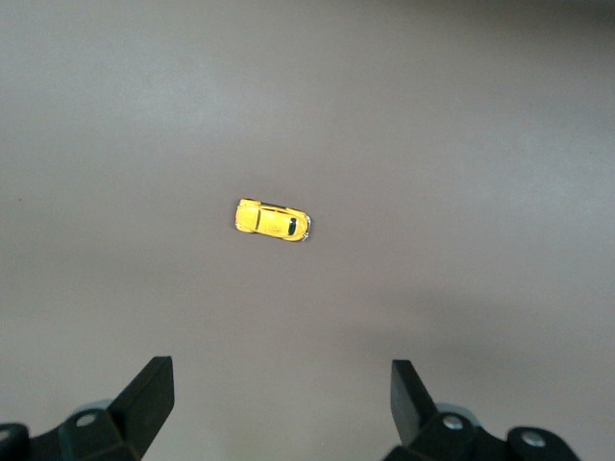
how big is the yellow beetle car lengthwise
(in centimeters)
~10.6 centimetres
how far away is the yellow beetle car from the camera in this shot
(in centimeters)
~52.7 centimetres
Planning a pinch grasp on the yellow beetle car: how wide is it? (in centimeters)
~4.4 centimetres
